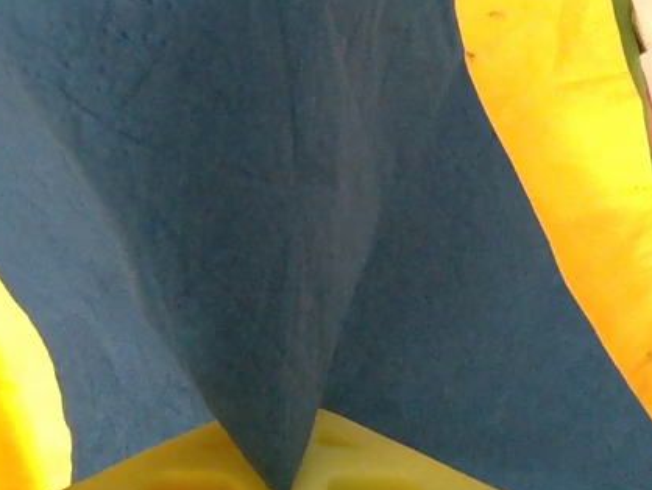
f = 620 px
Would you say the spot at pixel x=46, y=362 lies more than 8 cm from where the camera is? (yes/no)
yes
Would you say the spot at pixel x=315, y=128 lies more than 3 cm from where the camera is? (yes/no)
yes
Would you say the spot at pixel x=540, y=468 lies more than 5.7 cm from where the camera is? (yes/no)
yes
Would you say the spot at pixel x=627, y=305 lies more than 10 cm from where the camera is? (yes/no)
yes
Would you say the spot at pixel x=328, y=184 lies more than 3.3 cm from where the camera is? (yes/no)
yes
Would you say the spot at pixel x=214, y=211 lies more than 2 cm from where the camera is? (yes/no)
yes
